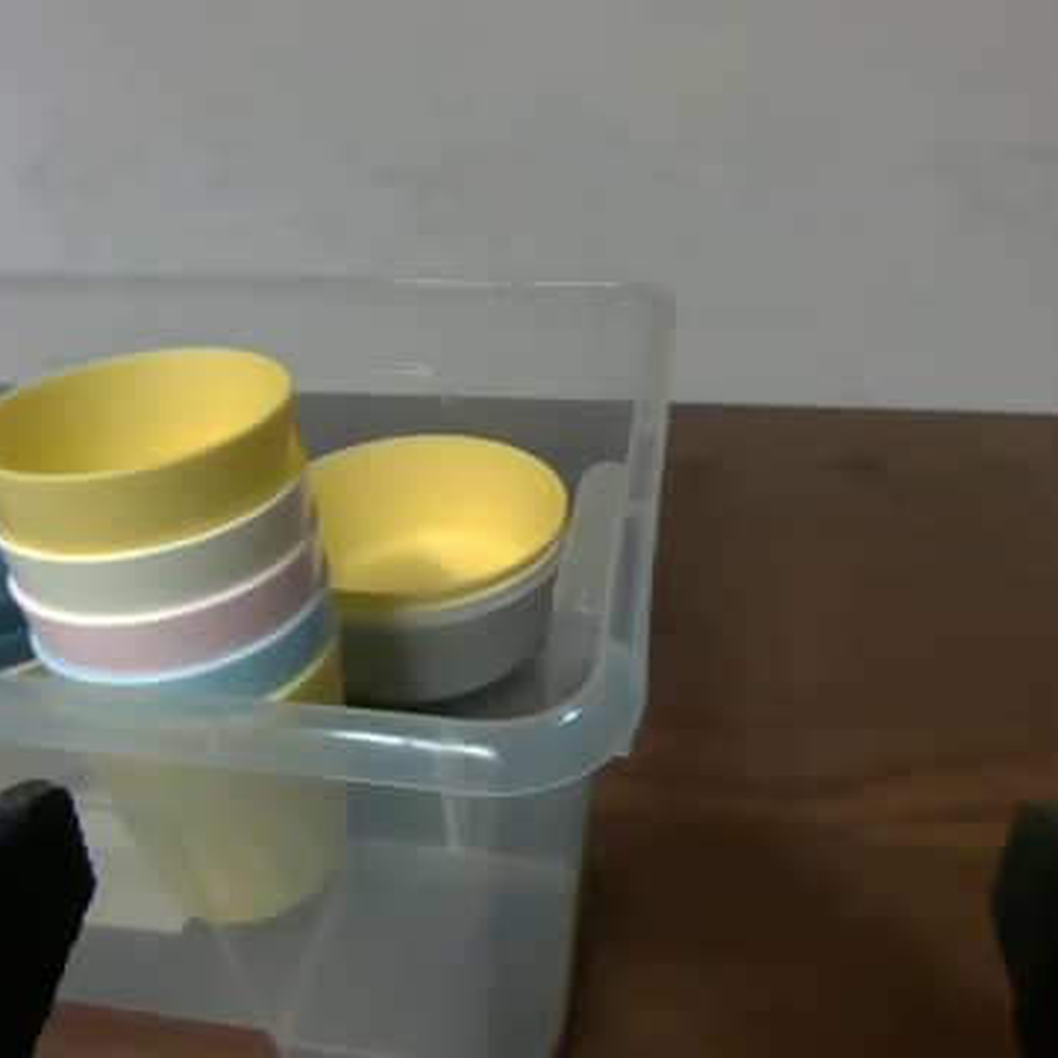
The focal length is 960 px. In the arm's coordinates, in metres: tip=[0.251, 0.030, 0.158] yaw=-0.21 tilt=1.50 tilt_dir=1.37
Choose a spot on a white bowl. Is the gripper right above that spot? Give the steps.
White bowl: at (154, 577)
Spot straight below the gripper: below the picture
Gap right in the picture ~ -0.082 m
Gap up in the picture ~ 0.104 m
Picture right, in the arm's axes = (cos(yaw), sin(yaw)) = (cos(-0.21), sin(-0.21)) = (0.978, -0.208)
Picture up, in the arm's axes = (-sin(yaw), cos(yaw)) = (0.208, 0.978)
Move = gap right * picture right + gap up * picture up = -0.082 * (0.978, -0.208) + 0.104 * (0.208, 0.978) = (-0.059, 0.119) m
Goal = tip + move = (0.251, 0.030) + (-0.059, 0.119) = (0.192, 0.149) m
Distance to move = sqrt((-0.059)**2 + 0.119**2) = 0.133 m
Lined up (within 0.02 m)? 0.133 >= 0.02, so no
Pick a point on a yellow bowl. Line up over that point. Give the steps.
Yellow bowl: at (439, 504)
Spot straight below the gripper: below the picture
Gap right in the picture ~ -0.049 m
Gap up in the picture ~ 0.296 m
Picture right, in the arm's axes = (cos(yaw), sin(yaw)) = (cos(-0.21), sin(-0.21)) = (0.978, -0.208)
Picture up, in the arm's axes = (-sin(yaw), cos(yaw)) = (0.208, 0.978)
Move = gap right * picture right + gap up * picture up = -0.049 * (0.978, -0.208) + 0.296 * (0.208, 0.978) = (0.014, 0.300) m
Goal = tip + move = (0.251, 0.030) + (0.014, 0.300) = (0.265, 0.330) m
Distance to move = sqrt(0.014**2 + 0.300**2) = 0.300 m
Lined up before moving (within 0.02 m)? 0.300 >= 0.02, so no
